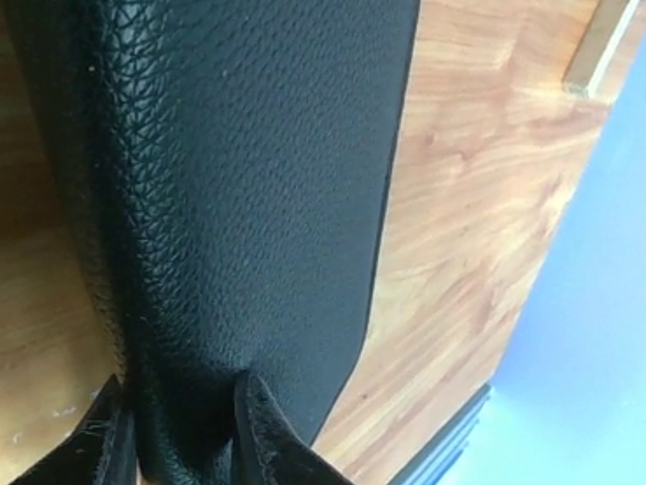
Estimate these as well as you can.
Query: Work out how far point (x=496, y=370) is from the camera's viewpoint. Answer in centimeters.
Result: 78.6 centimetres
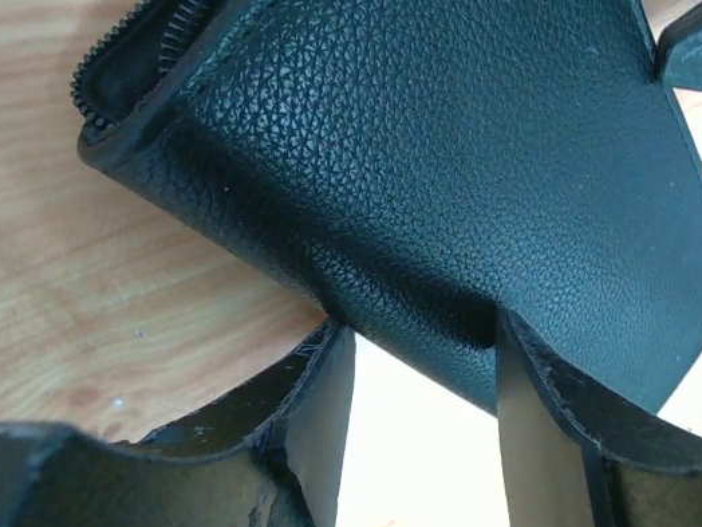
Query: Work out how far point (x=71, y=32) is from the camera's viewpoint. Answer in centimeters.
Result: 10.1 centimetres
